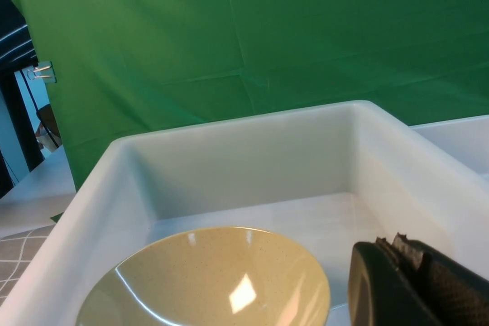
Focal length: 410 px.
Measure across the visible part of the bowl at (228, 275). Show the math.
Actual size ≈ 21.7 cm
Edge pixels: (103, 276), (325, 276)
Apparent size = 325 - 103 = 222 px
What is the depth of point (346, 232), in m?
0.583
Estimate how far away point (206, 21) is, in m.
0.633
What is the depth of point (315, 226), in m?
0.610
